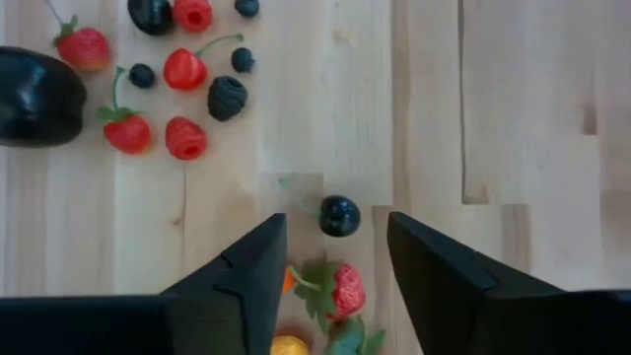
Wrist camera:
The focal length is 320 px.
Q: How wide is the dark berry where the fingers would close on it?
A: 24 mm
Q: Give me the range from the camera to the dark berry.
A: 184 mm
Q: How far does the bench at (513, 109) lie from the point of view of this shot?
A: 205 mm
